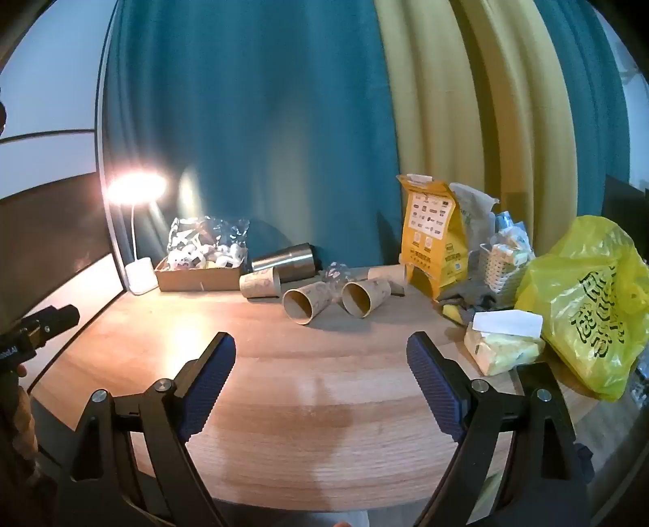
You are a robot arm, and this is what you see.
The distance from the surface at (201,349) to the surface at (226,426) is 0.180 m.
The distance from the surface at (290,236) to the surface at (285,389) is 0.446 m.
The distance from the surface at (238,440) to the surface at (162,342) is 0.276 m.
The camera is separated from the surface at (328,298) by 0.496 m.
